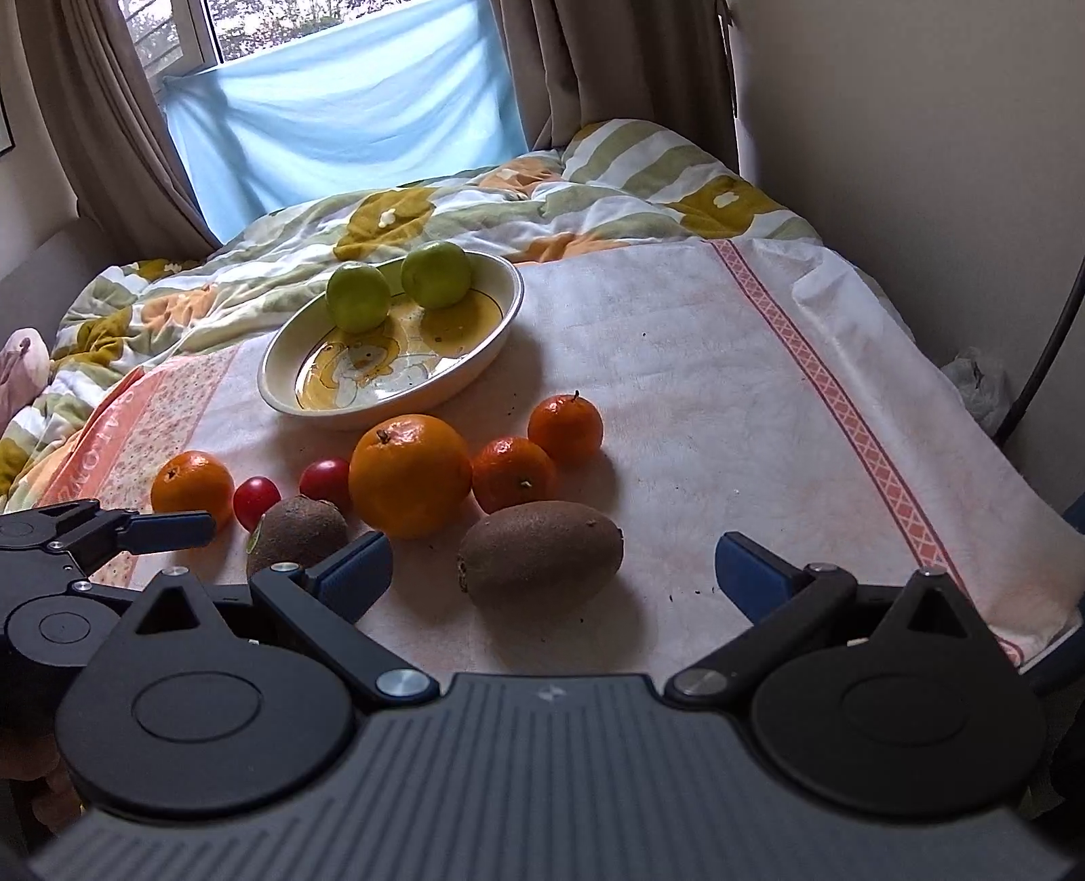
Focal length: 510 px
the plain kiwi located at 551,549 estimated length	0.07 m
depth at the plain kiwi located at 551,549	0.19 m
